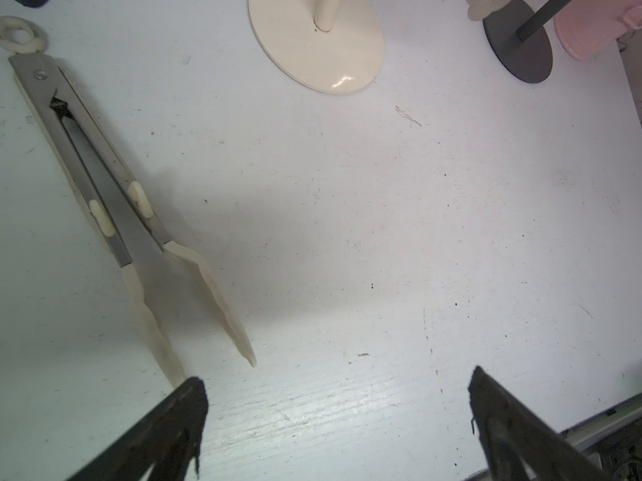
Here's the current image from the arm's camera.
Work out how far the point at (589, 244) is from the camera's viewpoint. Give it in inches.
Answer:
About 13.7 inches.
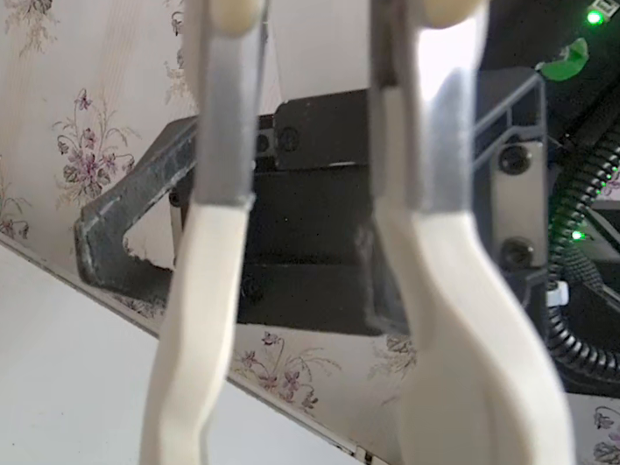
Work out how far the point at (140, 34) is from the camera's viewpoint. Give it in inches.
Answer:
About 26.1 inches.
